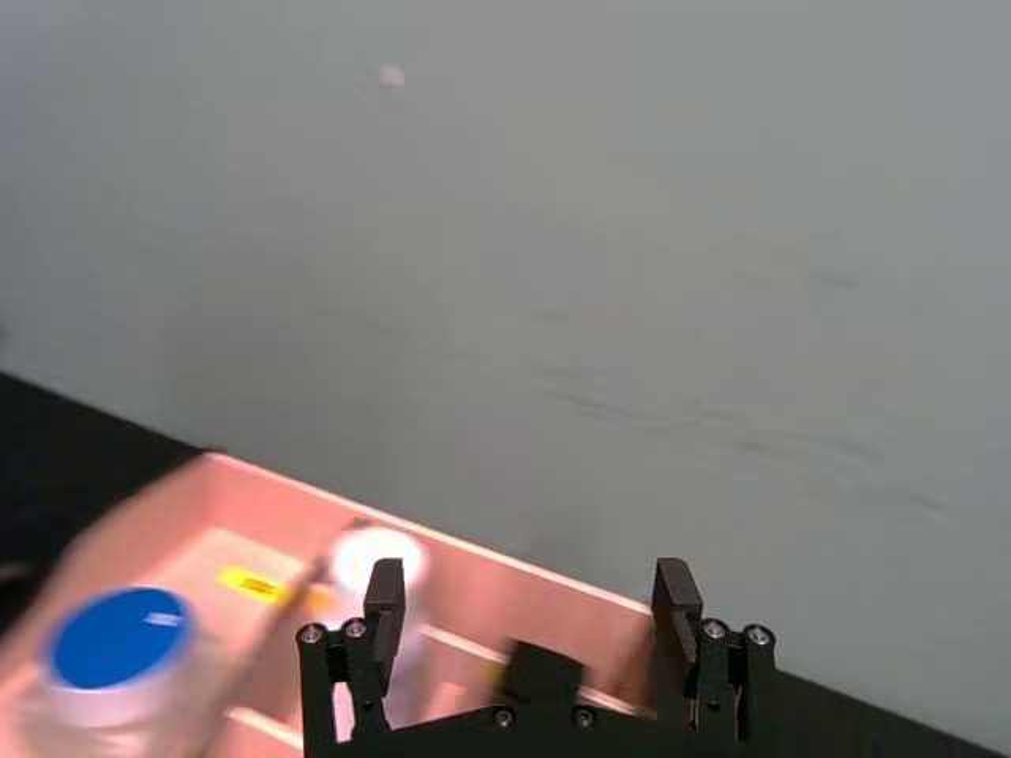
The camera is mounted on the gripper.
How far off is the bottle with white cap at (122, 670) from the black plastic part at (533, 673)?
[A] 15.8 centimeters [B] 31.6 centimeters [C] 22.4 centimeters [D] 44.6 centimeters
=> [A]
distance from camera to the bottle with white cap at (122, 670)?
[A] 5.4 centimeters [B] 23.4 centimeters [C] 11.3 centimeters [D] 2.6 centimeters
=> [B]
